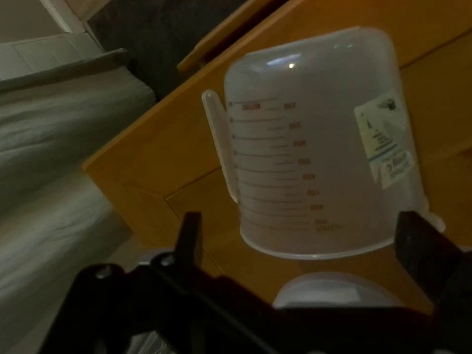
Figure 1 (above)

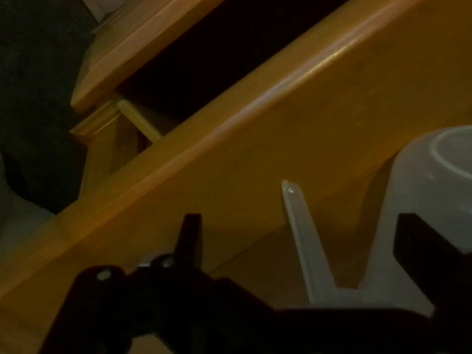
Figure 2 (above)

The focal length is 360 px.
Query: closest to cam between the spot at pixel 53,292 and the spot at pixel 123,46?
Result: The spot at pixel 53,292
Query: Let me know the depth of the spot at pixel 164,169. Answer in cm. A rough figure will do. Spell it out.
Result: Twenty centimetres
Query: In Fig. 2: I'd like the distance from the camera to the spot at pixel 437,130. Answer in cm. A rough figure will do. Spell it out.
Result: Twenty-one centimetres
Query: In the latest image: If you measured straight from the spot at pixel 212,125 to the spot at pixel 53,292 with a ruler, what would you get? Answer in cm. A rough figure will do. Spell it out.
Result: Fifteen centimetres
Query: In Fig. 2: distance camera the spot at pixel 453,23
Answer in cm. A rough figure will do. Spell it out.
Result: Eighteen centimetres
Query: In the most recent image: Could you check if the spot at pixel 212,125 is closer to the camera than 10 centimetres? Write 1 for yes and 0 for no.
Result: 0
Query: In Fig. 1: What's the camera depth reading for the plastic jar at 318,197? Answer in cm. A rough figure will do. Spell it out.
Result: Twenty-one centimetres
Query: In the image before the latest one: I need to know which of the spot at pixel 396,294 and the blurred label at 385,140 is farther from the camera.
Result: The spot at pixel 396,294
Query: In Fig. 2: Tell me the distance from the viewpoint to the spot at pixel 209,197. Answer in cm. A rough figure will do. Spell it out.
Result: Twenty-one centimetres
